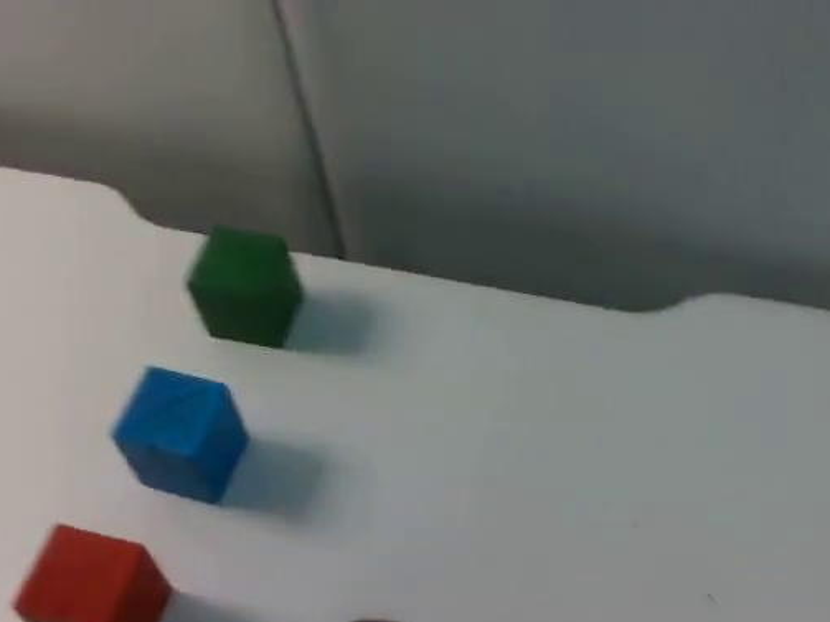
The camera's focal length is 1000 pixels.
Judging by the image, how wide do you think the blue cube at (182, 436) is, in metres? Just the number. 0.069
